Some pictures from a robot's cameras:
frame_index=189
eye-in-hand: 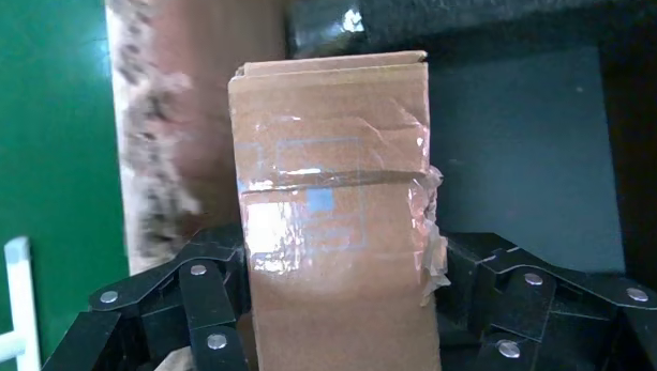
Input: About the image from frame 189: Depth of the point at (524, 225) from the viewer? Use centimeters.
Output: 35.9 centimetres
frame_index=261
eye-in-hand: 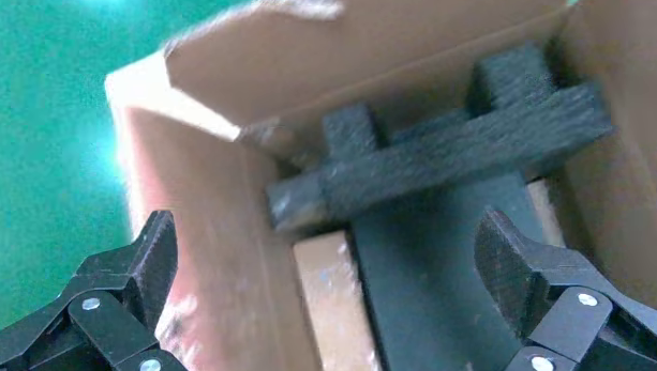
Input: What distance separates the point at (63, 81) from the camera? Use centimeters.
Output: 46.0 centimetres
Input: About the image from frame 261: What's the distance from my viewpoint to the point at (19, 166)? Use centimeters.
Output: 46.4 centimetres
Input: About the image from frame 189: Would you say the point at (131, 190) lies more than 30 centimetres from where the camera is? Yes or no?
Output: no
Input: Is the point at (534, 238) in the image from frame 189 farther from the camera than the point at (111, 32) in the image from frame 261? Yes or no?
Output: no
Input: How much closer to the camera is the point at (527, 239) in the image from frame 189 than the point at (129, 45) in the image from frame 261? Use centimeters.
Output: 9.0 centimetres
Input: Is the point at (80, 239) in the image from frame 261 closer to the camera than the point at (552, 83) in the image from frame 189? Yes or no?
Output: no
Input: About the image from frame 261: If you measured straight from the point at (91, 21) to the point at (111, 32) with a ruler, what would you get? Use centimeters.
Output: 2.7 centimetres
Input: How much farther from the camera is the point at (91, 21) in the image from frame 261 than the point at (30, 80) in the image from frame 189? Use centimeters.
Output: 6.1 centimetres
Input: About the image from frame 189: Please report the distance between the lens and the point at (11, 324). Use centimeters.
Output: 43.1 centimetres
